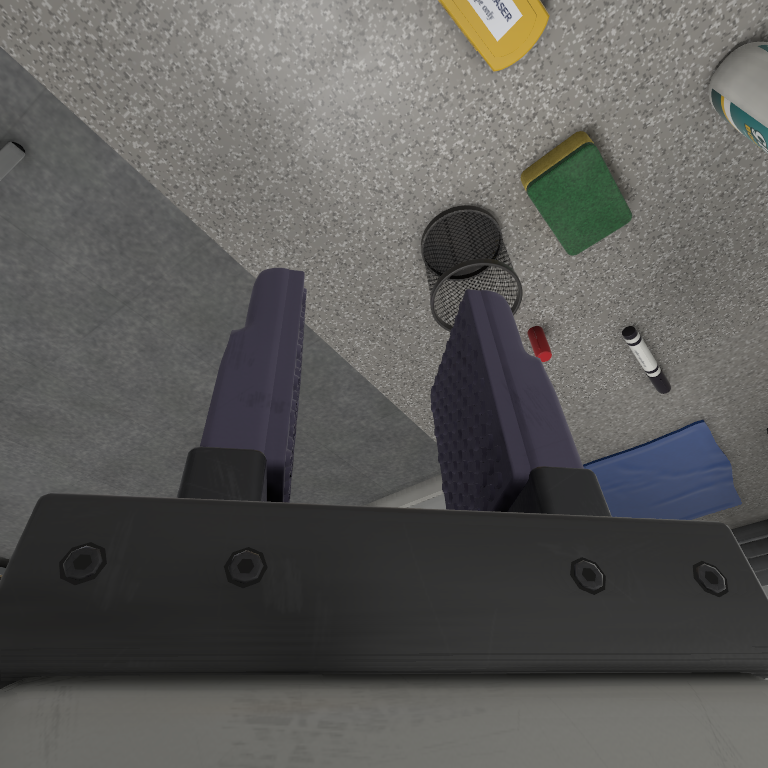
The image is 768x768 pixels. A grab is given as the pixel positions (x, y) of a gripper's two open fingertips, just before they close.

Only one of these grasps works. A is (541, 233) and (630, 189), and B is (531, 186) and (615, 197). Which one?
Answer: A

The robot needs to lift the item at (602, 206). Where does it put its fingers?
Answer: [[531, 220], [618, 161]]

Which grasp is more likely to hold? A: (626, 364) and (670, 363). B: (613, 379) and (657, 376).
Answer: A

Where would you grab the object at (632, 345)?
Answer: [[630, 365], [661, 350]]

